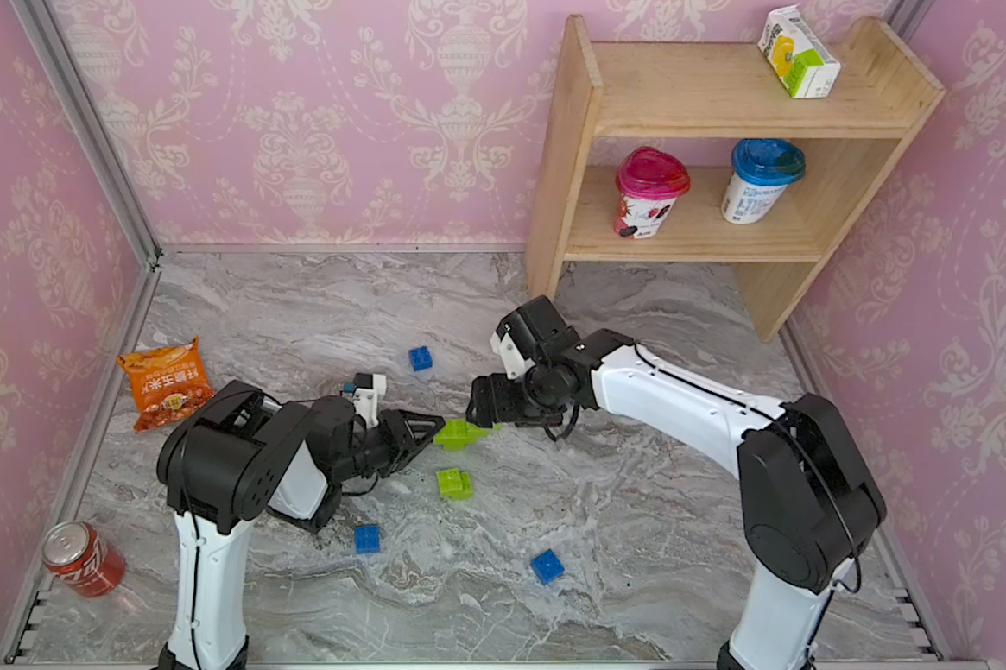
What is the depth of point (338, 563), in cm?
86.3
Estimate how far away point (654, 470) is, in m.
0.946
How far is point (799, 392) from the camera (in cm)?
103.1
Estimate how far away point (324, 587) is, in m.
0.846
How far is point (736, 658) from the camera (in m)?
0.657
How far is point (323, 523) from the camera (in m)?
0.796
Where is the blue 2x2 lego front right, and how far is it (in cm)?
(547, 567), 83.8 cm
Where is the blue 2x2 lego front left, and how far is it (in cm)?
(370, 540), 86.2 cm
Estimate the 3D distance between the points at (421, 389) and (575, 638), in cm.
41.2
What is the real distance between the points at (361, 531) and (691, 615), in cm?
44.1
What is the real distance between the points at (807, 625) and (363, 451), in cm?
52.4
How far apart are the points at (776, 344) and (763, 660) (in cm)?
60.9
